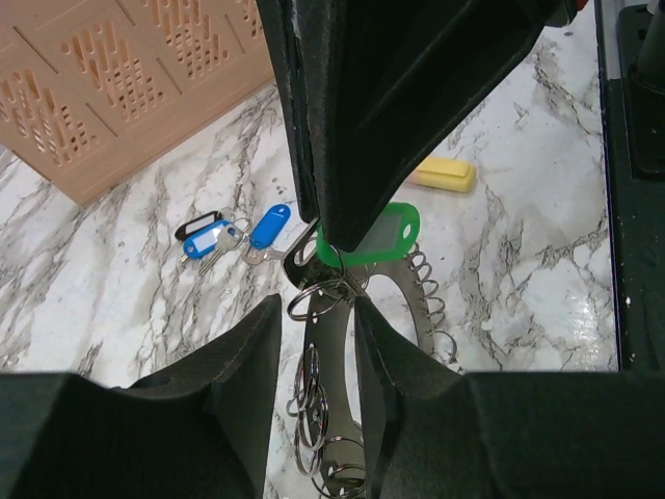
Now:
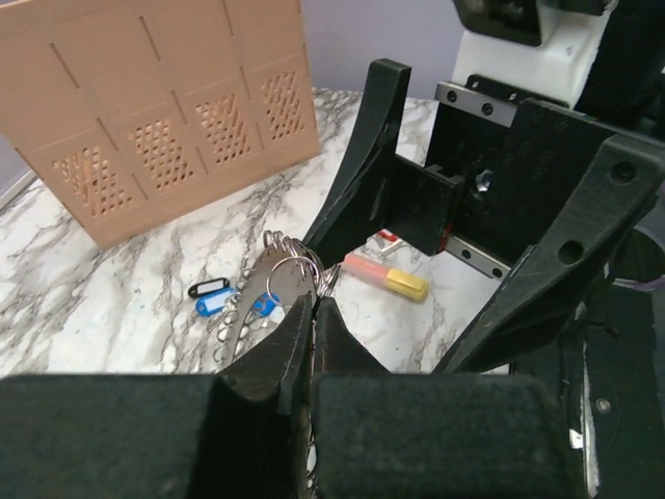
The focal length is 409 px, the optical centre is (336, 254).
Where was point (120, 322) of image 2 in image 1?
[103, 282]
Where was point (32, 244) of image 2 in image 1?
[14, 216]
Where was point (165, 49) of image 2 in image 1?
out of view
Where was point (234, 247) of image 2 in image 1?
[225, 175]
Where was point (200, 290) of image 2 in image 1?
[188, 230]
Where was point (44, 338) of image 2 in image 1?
[26, 312]
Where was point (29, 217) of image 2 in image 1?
[11, 189]
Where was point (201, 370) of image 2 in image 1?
[195, 322]
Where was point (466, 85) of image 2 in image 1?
moved
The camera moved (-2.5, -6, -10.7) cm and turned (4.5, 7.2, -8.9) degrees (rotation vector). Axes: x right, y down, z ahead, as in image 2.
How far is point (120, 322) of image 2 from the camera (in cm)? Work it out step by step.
Match in image 1: (103, 282)
Lens distortion: small
Without the rotation = (103, 282) rotated by (-4.5, -7.2, 8.9) degrees = (24, 274)
Parallax in x = 24 − 120 = -96 px
Pixels from centre = 24 − 336 = -312 px
Depth = (focal length × move right − pixels from centre × move ahead) / parallax = (409 × (-2.5) − (-312) × (-10.7)) / (-96) = (-1022.5 − 3338.4) / (-96) = -4360.9 / (-96) = 45.4 cm
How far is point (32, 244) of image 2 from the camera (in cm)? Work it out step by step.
Match in image 1: (14, 216)
Lens distortion: small
Without the rotation = (14, 216) rotated by (-4.5, -7.2, 8.9) degrees = (-66, 187)
Parallax in x = -66 − 32 = -98 px
Pixels from centre = -66 − 336 = -402 px
Depth = (focal length × move right − pixels from centre × move ahead) / parallax = (409 × (-2.5) − (-402) × (-10.7)) / (-98) = (-1022.5 − 4301.4) / (-98) = -5323.9 / (-98) = 54.3 cm
